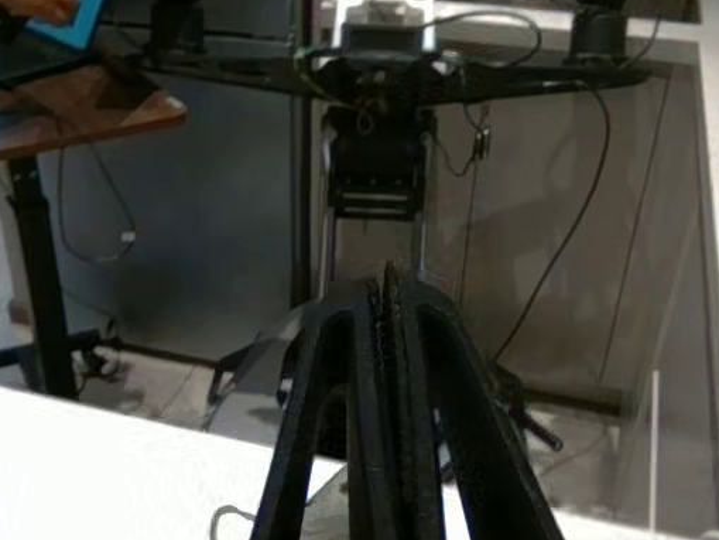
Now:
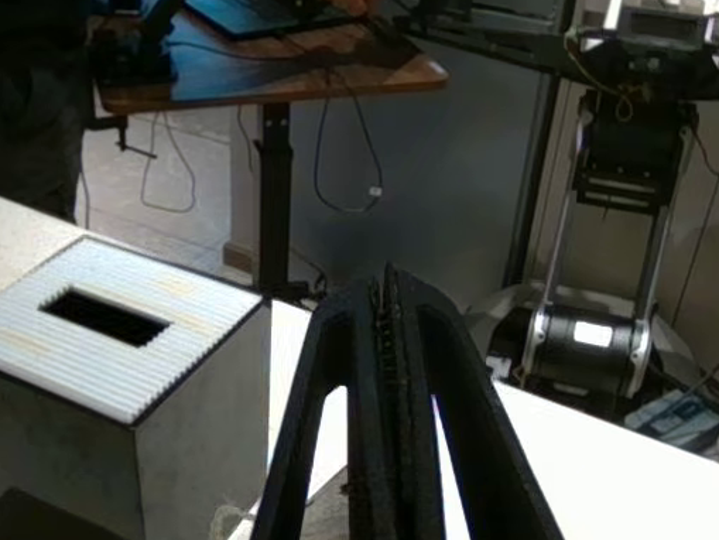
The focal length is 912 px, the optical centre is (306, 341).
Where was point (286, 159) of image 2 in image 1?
[41, 211]
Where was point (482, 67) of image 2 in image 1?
[228, 94]
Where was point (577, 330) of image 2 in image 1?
hidden
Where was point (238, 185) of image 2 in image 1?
[8, 241]
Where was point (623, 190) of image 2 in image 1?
[377, 200]
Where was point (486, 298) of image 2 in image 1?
[276, 322]
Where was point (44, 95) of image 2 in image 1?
out of view
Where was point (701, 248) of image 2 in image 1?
[468, 243]
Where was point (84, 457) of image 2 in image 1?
out of view
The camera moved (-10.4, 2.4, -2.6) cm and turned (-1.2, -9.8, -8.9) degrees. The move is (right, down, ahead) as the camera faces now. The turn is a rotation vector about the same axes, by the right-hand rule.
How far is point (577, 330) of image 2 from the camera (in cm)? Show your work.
In image 1: hidden, so can't triangulate
Depth by eye ~ 131.7 cm
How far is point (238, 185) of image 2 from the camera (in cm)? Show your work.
In image 1: (8, 241)
Lens distortion: small
Corrected for the turn = (8, 241) rotated by (1.2, 9.8, 8.9) degrees = (191, 194)
Parallax in x = 191 - 238 = -47 px
Pixels from centre = 191 - 306 = -115 px
Depth = (focal length * move right - pixels from centre * move ahead) / parallax = (912 * (-10.4) - (-115) * (-2.6)) / (-47) = (-9484.8 - 299) / (-47) = -9783.8 / (-47) = 208.2 cm
